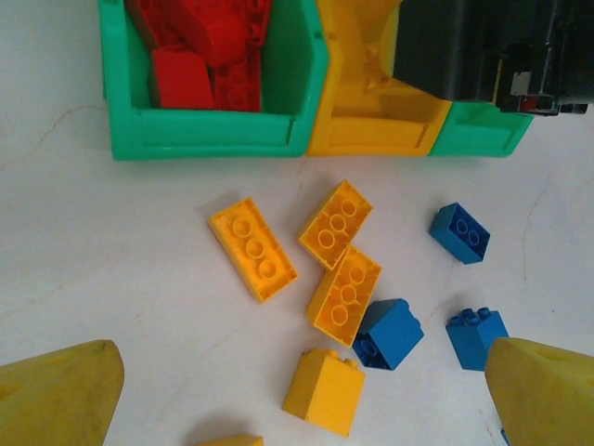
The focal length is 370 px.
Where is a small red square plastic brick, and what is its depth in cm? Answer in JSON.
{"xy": [238, 87], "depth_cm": 24.6}
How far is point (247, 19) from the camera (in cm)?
24.2
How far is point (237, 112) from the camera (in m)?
0.218
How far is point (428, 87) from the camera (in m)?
0.177
